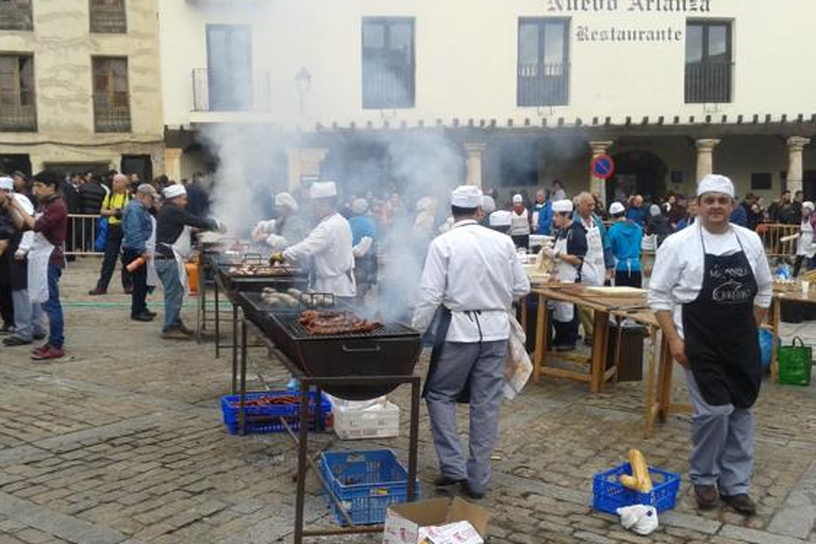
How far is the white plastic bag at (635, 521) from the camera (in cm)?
410.9
